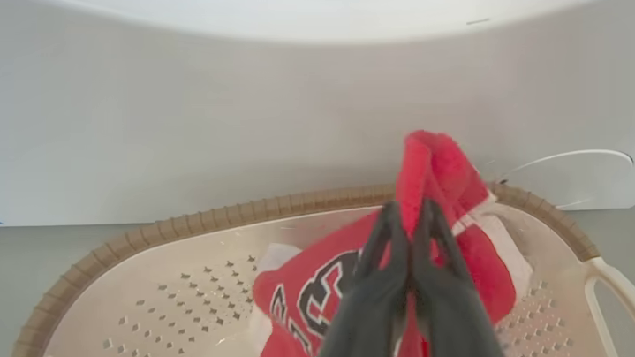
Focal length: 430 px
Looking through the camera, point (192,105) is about 22.1 centimeters away.
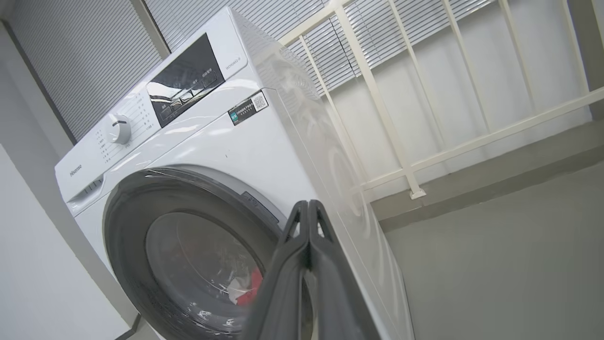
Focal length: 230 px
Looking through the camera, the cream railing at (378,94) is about 100.9 centimeters away.
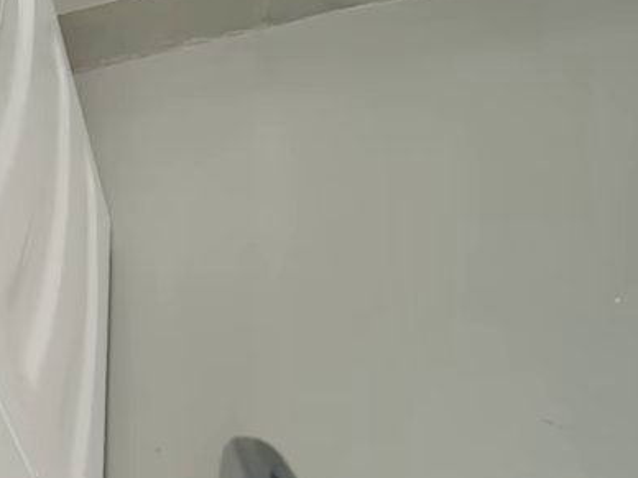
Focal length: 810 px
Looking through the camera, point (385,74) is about 82.8 centimeters away.
